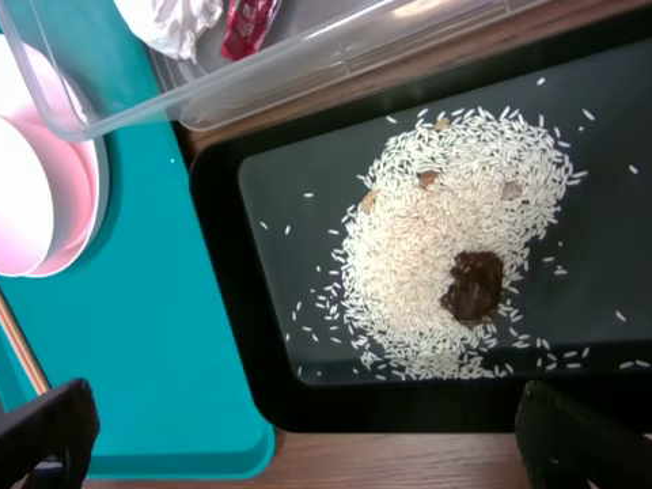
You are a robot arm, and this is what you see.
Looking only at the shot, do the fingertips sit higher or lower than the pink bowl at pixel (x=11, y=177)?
Lower.

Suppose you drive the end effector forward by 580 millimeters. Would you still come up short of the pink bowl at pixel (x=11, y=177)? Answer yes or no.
No.

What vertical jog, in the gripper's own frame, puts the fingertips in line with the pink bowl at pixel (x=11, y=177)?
Down 24 millimeters.

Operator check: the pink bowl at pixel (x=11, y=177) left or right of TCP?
left

